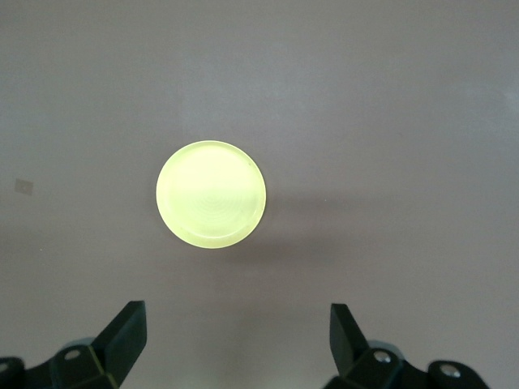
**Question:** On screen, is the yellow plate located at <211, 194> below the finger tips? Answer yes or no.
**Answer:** no

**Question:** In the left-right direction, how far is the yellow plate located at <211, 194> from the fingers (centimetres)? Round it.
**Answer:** left 7cm

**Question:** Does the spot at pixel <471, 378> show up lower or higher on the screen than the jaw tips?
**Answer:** lower

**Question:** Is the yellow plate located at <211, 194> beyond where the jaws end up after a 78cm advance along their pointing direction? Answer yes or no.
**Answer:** no

